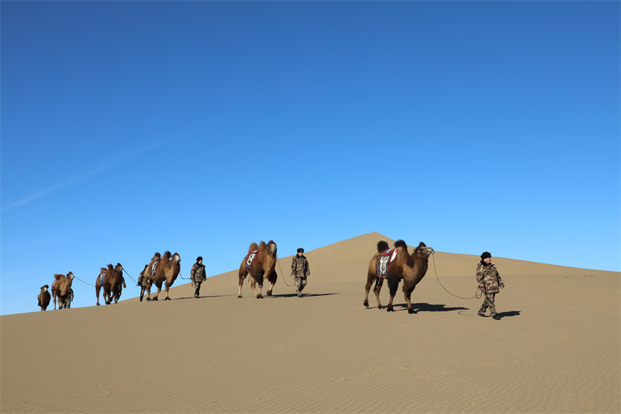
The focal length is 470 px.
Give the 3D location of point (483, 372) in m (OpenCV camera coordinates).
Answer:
(3.00, 2.87, 8.13)

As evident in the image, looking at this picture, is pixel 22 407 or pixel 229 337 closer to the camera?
pixel 22 407

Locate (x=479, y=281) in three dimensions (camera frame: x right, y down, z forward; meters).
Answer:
(5.31, 2.34, 14.73)

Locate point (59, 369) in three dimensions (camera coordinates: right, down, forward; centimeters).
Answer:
(-480, 310, 895)

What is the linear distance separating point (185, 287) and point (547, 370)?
3840 cm

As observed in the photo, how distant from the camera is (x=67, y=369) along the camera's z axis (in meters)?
8.92

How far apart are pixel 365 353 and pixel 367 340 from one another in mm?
1542

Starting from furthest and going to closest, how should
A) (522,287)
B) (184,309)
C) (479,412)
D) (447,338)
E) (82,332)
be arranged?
(522,287) > (184,309) > (82,332) > (447,338) > (479,412)

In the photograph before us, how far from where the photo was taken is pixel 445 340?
11.0m

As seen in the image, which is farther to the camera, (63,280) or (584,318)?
(63,280)

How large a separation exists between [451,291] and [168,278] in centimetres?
1478

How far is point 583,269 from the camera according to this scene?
44250mm

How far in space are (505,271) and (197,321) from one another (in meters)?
33.4

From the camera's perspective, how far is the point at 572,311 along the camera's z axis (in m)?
16.8

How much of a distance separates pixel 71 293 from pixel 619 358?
26817 mm

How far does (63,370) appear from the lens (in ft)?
29.1

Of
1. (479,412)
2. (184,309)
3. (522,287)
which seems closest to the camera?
(479,412)

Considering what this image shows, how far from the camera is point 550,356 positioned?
9477mm

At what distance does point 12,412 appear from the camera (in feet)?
21.1

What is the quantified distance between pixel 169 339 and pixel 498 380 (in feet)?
25.9

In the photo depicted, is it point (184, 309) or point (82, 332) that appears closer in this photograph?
point (82, 332)

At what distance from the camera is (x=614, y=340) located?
11.5m

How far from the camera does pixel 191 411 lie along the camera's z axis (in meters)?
6.24
